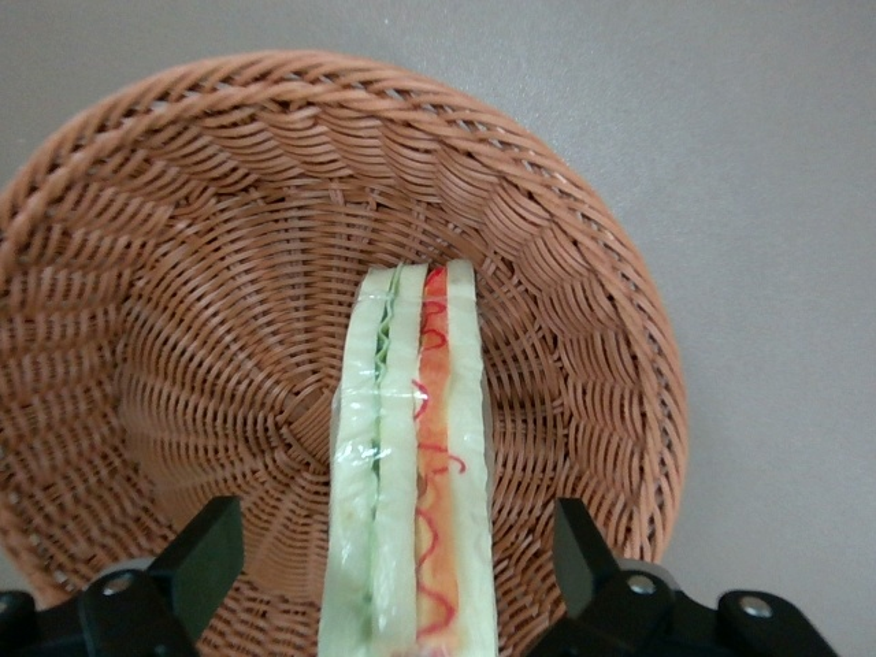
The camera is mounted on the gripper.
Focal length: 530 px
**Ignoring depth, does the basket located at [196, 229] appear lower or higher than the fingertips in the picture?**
higher

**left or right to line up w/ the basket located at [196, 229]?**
left

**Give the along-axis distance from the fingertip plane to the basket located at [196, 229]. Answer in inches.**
3.5

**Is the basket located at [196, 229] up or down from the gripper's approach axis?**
up

